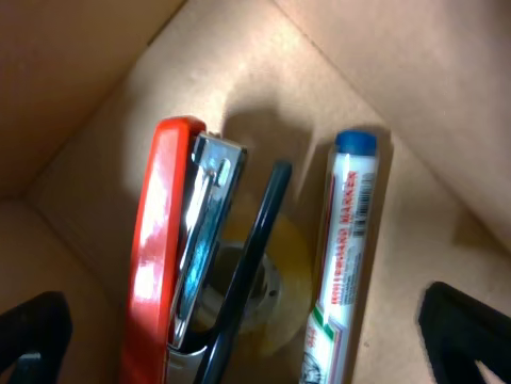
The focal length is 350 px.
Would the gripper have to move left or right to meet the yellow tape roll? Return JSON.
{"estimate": "right"}
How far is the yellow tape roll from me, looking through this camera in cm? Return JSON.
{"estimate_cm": 12.5}
